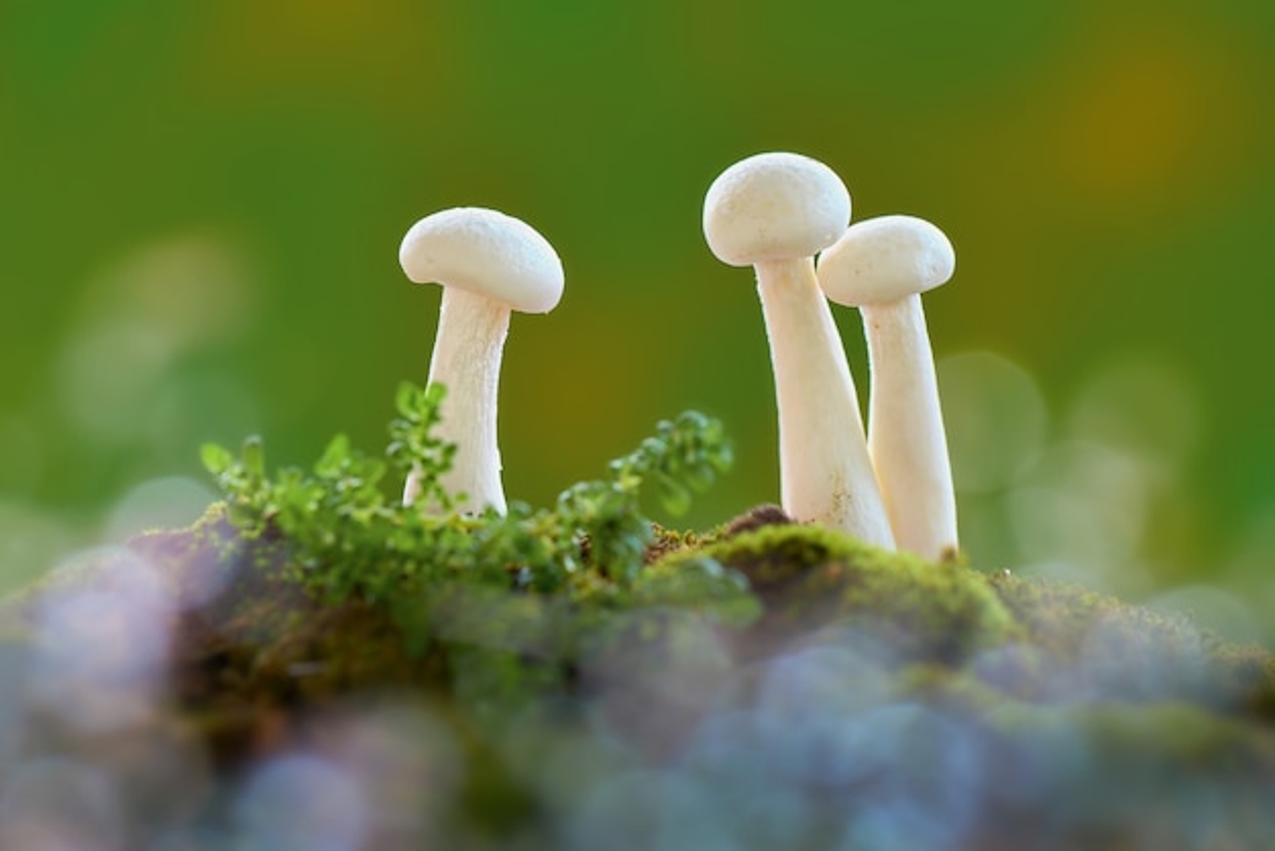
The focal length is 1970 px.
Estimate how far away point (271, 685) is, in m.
0.17
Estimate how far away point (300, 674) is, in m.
0.17
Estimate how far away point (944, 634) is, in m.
0.17
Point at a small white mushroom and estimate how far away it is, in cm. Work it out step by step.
Position in the image: (801, 332)
Endpoints: (764, 153), (850, 532)
Span in the image = √((850 − 764)² + (532 − 153)²) = 389 px
Actual span ≈ 4.3 cm
Depth = focal length × actual span / span in the image = 1970 × 4.3 / 389 = 21.8 cm
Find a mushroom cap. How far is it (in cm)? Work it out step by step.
Position in the image: (485, 257)
Endpoints: (406, 235), (561, 279)
Span in the image = √((561 − 406)² + (279 − 235)²) = 161 px
Actual span ≈ 1.7 cm
Depth = focal length × actual span / span in the image = 1970 × 1.7 / 161 = 20.8 cm
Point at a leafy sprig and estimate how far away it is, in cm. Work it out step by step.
Position in the image: (449, 540)
Endpoints: (233, 516), (730, 463)
Span in the image = √((730 − 233)² + (516 − 463)²) = 500 px
Actual span ≈ 4.4 cm
Depth = focal length × actual span / span in the image = 1970 × 4.4 / 500 = 17.3 cm
